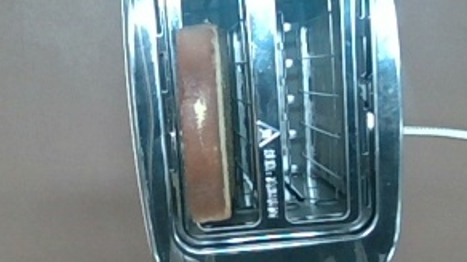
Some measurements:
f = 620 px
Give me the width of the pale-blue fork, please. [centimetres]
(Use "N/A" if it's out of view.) N/A
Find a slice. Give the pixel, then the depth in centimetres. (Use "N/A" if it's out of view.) [202, 127], 30.2 cm
